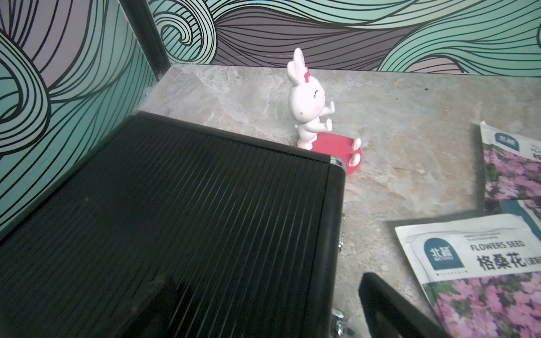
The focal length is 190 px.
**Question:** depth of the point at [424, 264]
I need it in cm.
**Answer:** 16.0 centimeters

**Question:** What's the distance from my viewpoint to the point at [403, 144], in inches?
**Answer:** 9.5 inches

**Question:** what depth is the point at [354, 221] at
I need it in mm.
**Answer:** 186 millimeters

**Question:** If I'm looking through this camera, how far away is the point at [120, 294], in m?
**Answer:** 0.102 meters

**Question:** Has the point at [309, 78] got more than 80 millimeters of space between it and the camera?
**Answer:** Yes

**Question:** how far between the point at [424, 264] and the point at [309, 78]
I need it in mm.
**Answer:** 180 millimeters

